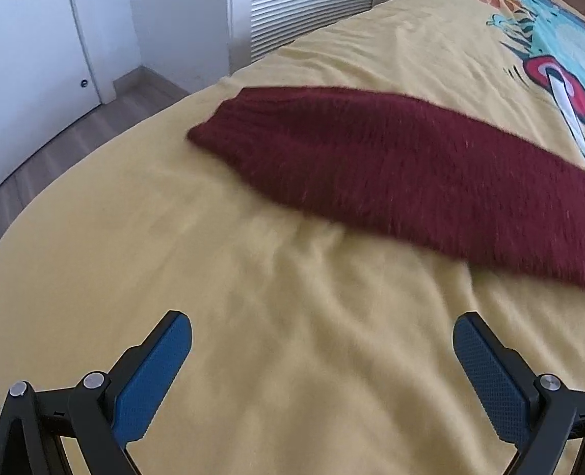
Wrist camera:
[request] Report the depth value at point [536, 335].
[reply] Measured from the camera, point [536, 335] is 15.3 centimetres away.
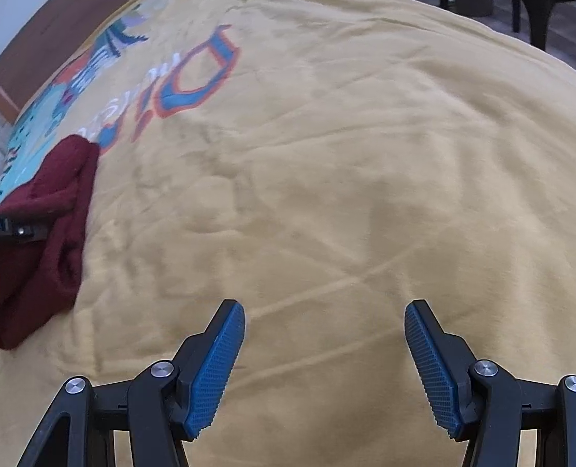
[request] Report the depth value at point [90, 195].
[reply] Measured from the camera, point [90, 195] is 30.8 centimetres away.
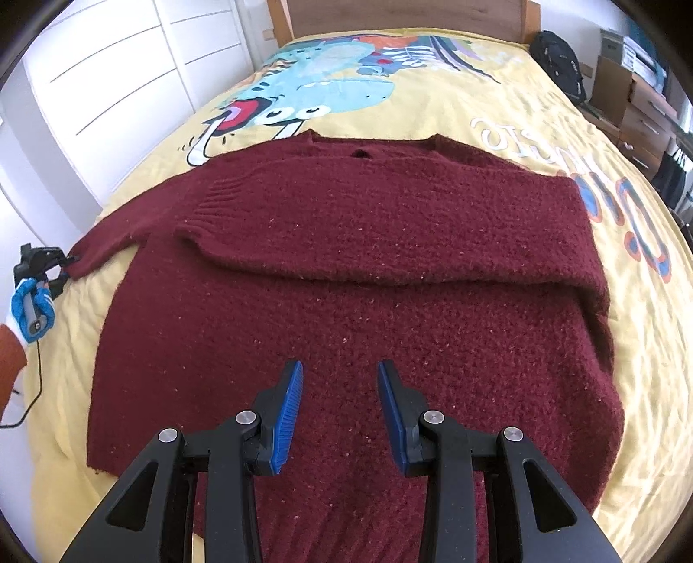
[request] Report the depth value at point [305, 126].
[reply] Measured from the camera, point [305, 126] is 36.6 centimetres away.
